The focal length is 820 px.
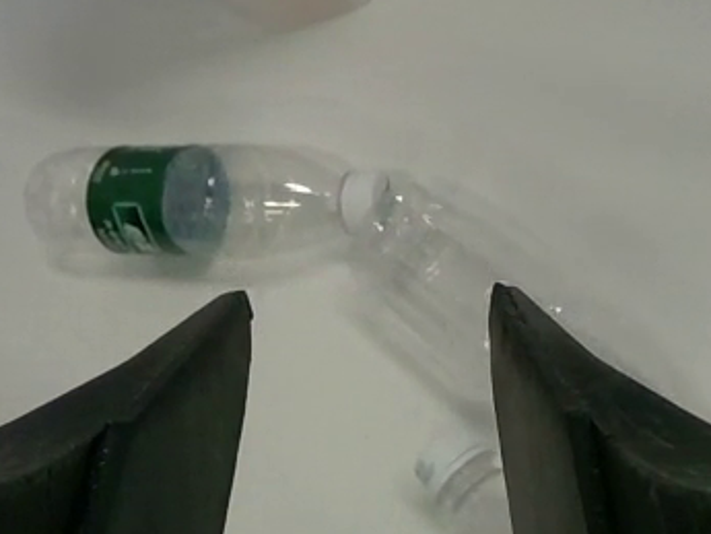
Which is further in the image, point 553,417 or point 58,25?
point 58,25

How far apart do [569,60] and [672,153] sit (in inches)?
3.26

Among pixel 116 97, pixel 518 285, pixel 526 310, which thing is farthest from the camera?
pixel 116 97

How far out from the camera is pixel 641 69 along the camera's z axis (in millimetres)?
420

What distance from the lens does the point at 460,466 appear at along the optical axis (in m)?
0.338

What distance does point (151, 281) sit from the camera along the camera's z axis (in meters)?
0.502

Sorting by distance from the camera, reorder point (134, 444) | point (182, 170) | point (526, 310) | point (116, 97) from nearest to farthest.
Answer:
point (134, 444)
point (526, 310)
point (182, 170)
point (116, 97)

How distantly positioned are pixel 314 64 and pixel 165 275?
161 mm

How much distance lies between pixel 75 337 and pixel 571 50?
1.119 ft

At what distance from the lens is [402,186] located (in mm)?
454

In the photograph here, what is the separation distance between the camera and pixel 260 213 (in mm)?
439

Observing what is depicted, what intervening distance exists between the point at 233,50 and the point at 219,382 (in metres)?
0.462

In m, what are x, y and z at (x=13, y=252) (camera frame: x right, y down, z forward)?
(-0.231, -0.011, 0.561)

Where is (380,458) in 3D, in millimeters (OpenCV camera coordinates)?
(12, 92, 402)

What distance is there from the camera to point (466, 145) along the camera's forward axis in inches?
17.60

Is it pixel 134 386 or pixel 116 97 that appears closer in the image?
pixel 134 386

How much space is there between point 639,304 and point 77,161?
1.055ft

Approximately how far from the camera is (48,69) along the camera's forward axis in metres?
0.624

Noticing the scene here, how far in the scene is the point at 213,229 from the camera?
44.0 cm

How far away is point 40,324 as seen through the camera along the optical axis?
52.6cm

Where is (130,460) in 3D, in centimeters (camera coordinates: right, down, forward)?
(-2.3, 1.9, 8.5)

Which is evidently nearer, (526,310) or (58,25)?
(526,310)

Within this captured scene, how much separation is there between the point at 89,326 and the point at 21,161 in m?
0.161
